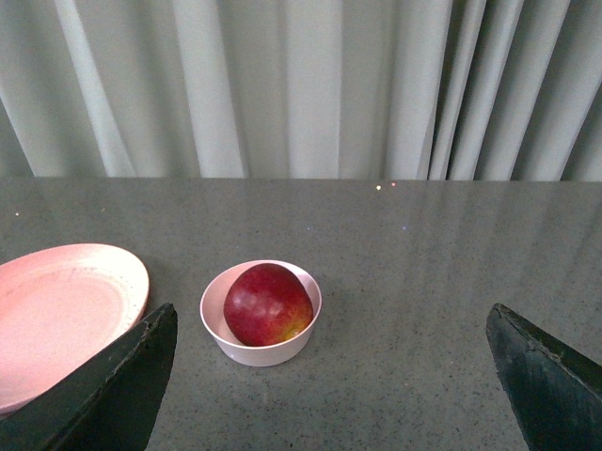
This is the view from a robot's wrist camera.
**Question:** Depth of the plate from the viewer (m)?
**Answer:** 0.442

**Question:** Hey, how wide's the apple (m)?
**Answer:** 0.082

**Question:** Length of the straight line joining the plate @ column 71, row 298 and the bowl @ column 254, row 356 (m)?
**Answer:** 0.249

